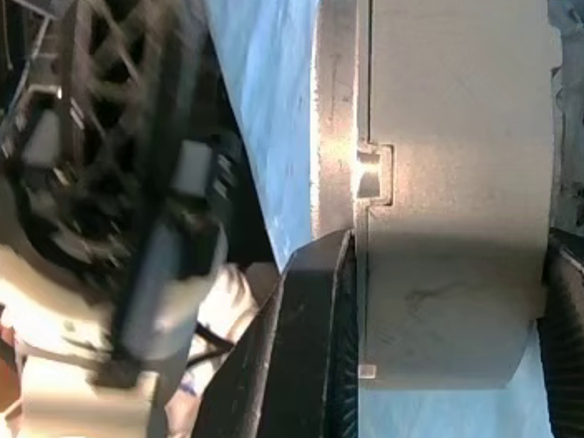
Q: What is the direct line distance between the lid at [335, 103] and point [214, 418]?
A. 3 in
B. 2 in
C. 1 in
D. 6 in
A: B
Q: Could you estimate how far the lid at [335, 103] is from the camera?
A. 4 in
B. 5 in
C. 8 in
A: A
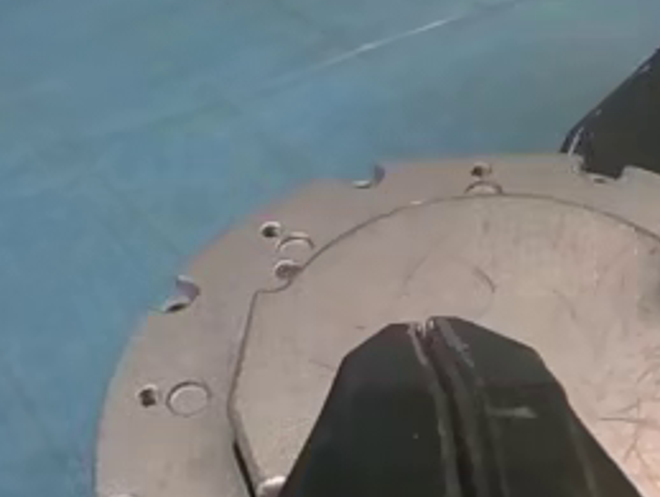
Q: Could you estimate how far the plain grey round metal lid at [579, 302] is from the camera?
A. 3 in
B. 5 in
A: B
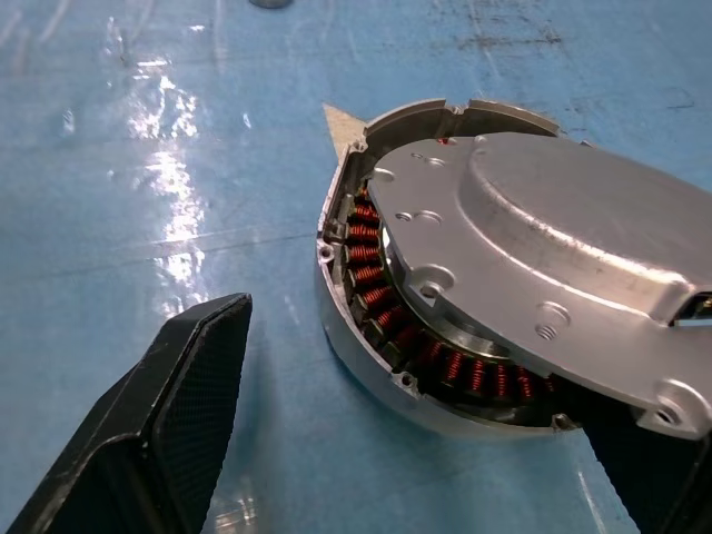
Q: Could you estimate how far point [276, 46] is from the camera?
A. 7 in
B. 14 in
C. 10 in
D. 5 in
A: A
